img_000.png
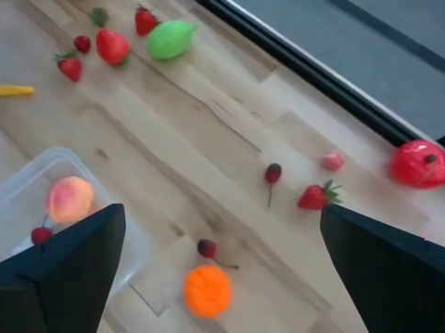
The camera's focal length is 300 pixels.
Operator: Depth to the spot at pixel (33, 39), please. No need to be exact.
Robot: 18 in.
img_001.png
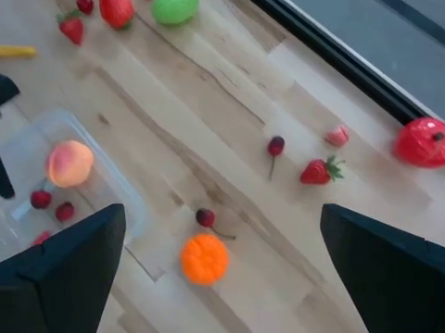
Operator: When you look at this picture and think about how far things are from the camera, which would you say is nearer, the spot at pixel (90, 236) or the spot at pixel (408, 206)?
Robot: The spot at pixel (90, 236).
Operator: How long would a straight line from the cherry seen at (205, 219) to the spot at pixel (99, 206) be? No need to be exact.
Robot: 5 in.
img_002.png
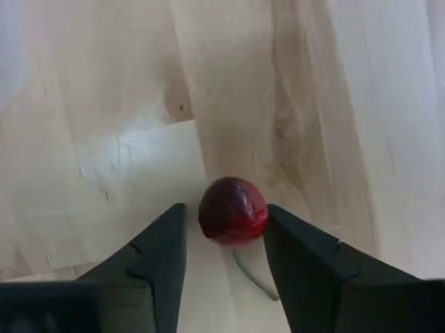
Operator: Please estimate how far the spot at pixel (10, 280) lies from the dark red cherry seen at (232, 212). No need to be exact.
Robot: 3 in.
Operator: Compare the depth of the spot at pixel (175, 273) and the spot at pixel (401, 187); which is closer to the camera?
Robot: The spot at pixel (175, 273).
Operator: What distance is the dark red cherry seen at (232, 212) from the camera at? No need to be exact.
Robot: 3 in.
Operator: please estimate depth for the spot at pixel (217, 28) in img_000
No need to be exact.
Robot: 18 in.
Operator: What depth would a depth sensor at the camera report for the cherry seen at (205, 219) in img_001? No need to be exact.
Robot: 13 in.
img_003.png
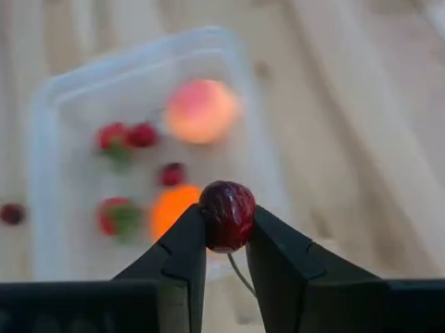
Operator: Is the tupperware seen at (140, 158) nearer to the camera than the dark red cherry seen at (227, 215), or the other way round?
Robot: The dark red cherry.
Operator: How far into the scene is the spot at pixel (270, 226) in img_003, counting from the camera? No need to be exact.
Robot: 3 in.
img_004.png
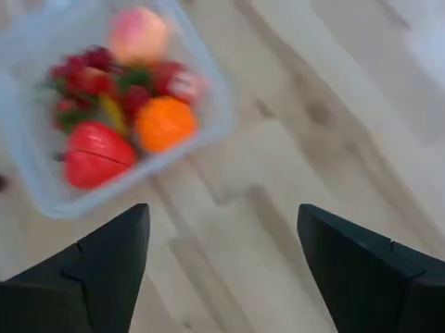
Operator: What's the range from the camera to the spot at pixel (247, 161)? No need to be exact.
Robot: 11 in.
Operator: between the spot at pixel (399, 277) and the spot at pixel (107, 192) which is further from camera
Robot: The spot at pixel (107, 192).
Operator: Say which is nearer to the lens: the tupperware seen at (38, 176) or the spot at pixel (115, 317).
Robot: The spot at pixel (115, 317).
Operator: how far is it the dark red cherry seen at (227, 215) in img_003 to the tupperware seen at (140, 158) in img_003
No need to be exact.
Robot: 8 in.
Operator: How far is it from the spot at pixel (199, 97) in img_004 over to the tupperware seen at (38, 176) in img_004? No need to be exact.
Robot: 6 in.
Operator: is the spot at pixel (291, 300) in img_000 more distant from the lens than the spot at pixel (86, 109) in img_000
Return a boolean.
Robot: False
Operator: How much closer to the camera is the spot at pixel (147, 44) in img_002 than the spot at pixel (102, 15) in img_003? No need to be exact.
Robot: 9 in.
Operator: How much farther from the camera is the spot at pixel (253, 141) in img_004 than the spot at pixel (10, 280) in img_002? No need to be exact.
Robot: 7 in.
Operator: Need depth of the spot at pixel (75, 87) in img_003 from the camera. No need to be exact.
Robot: 9 in.
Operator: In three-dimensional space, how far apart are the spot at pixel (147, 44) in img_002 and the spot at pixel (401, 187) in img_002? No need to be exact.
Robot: 4 in.
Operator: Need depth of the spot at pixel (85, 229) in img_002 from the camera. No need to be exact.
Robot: 4 in.
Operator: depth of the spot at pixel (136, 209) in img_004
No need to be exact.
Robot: 4 in.
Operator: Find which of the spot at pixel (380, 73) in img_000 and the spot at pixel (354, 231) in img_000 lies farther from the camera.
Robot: The spot at pixel (380, 73) in img_000.
